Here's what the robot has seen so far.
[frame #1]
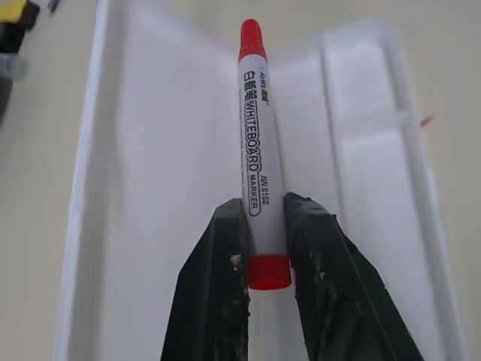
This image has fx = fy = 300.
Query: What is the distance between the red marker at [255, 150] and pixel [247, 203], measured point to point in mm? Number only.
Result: 20
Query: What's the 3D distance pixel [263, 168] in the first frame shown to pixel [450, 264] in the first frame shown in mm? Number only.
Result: 99
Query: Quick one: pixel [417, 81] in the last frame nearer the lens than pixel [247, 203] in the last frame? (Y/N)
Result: N.
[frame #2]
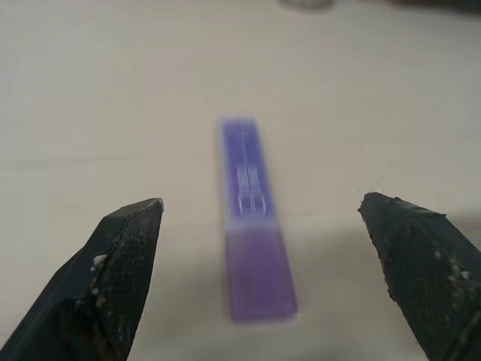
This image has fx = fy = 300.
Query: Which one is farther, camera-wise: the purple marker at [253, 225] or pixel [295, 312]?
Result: purple marker at [253, 225]
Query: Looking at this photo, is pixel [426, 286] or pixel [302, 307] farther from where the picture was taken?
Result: pixel [302, 307]
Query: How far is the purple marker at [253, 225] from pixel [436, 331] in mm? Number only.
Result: 86
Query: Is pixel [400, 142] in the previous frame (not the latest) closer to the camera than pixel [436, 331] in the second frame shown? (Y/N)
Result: N.
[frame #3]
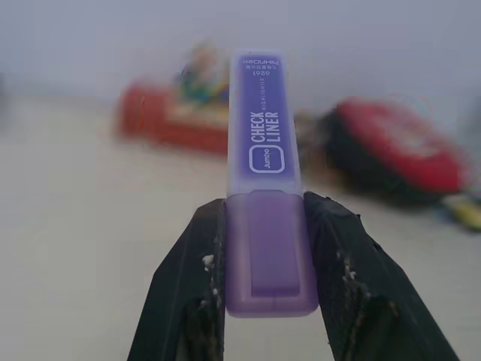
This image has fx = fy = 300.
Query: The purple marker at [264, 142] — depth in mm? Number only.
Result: 107
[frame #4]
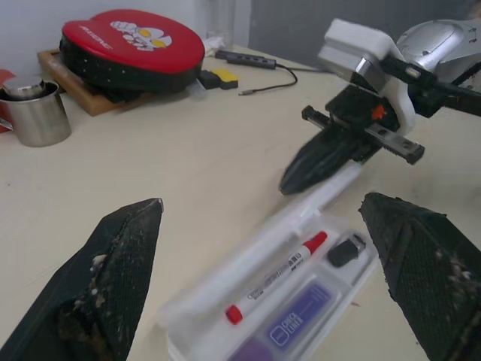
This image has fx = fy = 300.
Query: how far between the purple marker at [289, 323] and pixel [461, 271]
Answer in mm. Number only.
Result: 186
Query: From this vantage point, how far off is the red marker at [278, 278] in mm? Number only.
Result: 258
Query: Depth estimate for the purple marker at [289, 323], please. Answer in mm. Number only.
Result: 224
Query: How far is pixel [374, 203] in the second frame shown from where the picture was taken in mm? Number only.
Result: 94
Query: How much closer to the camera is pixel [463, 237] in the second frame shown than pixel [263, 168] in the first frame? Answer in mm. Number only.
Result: 30
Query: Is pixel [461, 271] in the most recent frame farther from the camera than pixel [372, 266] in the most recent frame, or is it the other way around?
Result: pixel [372, 266] in the most recent frame
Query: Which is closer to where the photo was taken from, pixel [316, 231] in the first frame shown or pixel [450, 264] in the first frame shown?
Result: pixel [316, 231] in the first frame shown
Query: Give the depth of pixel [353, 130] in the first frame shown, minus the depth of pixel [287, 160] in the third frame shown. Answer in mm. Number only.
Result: 58
